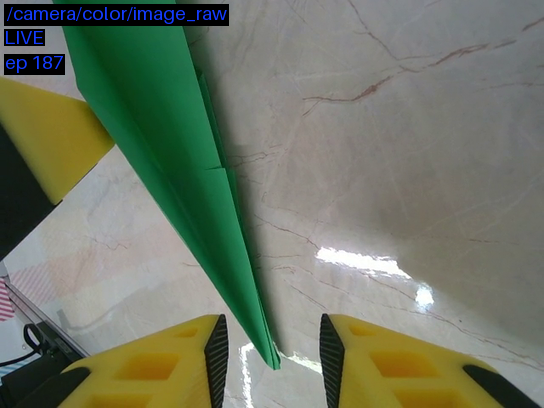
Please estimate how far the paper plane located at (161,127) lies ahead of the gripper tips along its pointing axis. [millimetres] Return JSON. {"result_mm": 86}
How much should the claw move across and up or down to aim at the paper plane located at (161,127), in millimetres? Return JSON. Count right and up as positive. {"right_mm": -51, "up_mm": 37}
